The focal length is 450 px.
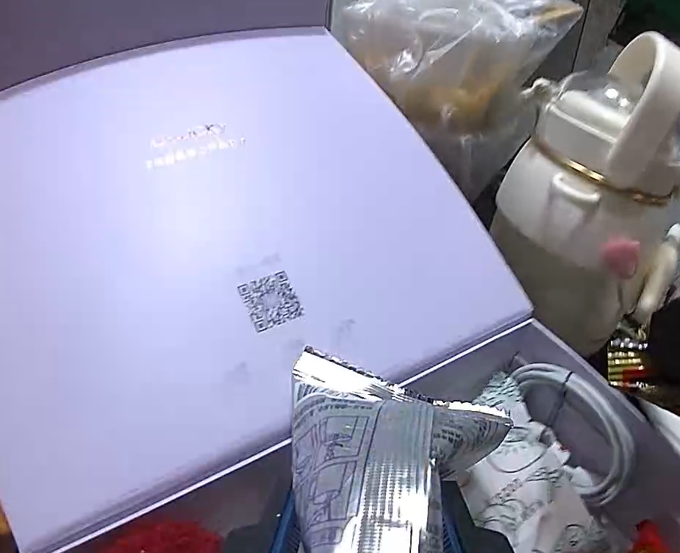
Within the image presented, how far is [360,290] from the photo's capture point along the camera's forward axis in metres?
0.170

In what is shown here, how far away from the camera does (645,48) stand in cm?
16.9

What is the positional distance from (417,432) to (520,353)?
122 mm

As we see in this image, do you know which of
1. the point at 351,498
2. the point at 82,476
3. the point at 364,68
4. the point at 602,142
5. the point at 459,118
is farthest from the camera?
the point at 459,118

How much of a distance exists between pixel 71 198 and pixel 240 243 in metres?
0.073

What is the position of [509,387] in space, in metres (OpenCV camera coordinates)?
(0.076, 0.048, 0.189)

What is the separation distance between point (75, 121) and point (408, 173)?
158mm

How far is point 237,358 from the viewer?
14.3 centimetres

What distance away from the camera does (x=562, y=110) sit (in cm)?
19.2

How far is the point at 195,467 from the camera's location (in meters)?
0.122

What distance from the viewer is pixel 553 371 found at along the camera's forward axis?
0.596ft

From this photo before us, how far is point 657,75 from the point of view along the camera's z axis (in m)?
0.143

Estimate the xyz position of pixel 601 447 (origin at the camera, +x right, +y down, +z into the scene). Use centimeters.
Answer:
(11.4, 6.9, 16.1)

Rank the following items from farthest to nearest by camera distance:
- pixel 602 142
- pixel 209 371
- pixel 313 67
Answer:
pixel 313 67, pixel 602 142, pixel 209 371

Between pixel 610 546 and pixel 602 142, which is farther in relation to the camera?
pixel 602 142

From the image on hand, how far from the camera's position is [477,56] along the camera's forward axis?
0.254 m

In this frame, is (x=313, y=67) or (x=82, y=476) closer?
(x=82, y=476)

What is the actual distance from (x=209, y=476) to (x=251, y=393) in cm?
3.0

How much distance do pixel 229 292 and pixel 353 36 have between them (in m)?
0.206

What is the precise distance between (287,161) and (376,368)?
9.7cm

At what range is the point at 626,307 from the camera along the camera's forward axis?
203 mm

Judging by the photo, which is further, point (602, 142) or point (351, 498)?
point (602, 142)

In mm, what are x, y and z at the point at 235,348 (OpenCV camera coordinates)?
(-34, 23, 145)
